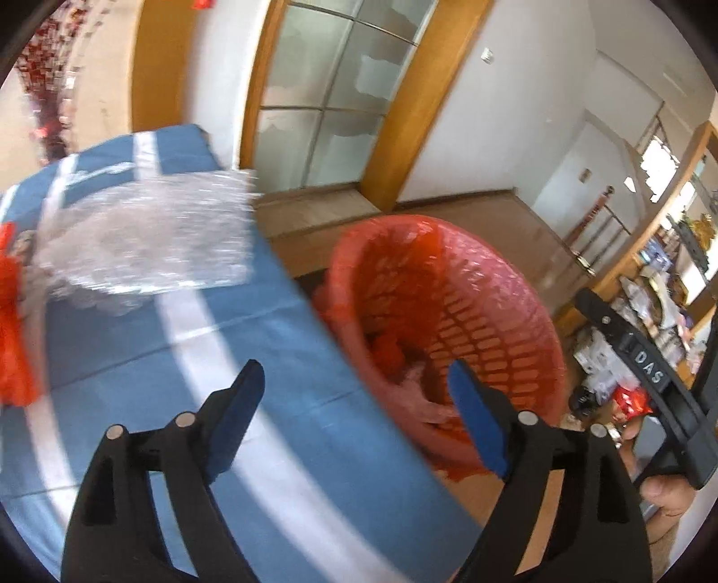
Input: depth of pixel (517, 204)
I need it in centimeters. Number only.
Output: 309.2
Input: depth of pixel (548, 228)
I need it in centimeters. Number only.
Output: 311.6
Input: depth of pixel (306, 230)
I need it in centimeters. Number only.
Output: 139.2
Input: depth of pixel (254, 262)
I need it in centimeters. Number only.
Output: 19.0
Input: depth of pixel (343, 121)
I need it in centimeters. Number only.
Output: 126.5
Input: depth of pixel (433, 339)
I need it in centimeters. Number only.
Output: 44.2
